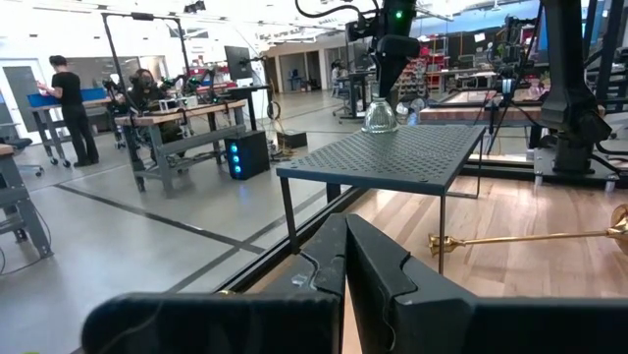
Distance of the surface at (64, 194) from the lens? Report lengths in feet.
12.0 feet

please estimate depth for the surface at (296, 274)
Report lengths in feet.
0.2 feet

What's the depth of the surface at (120, 24) in this frame? Report lengths in feet.
12.9 feet

From the camera, how far is the surface at (383, 240)? Report lengths in feet.
0.3 feet

How far into the scene is the surface at (64, 213), counting from the camera? Report lengths in feet.
10.2 feet

Distance of the surface at (115, 188) from camera < 20 feet?
Yes

